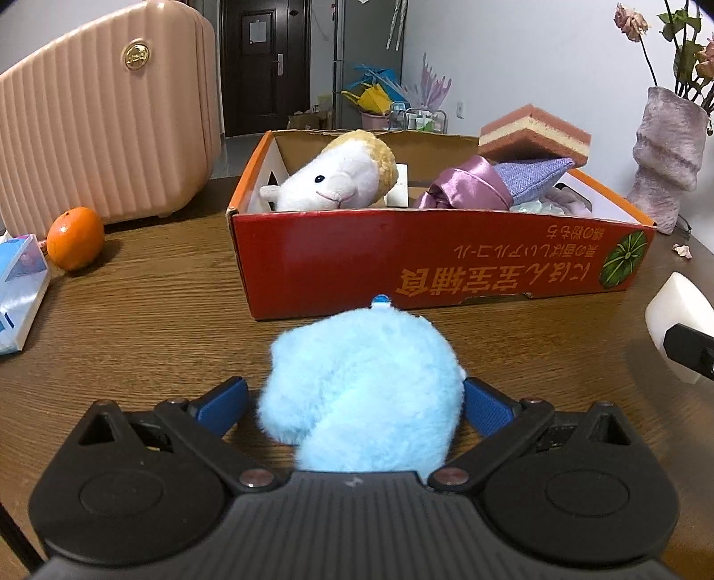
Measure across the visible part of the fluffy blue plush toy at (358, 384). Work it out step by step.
Actual size ≈ 7.9 cm
Opposite edges: (268, 377), (463, 393)
Size in the image = √((463 − 268)² + (393 − 377)²) = 196 px
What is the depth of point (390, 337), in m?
0.133
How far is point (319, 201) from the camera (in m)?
0.185
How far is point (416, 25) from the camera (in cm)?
180.4
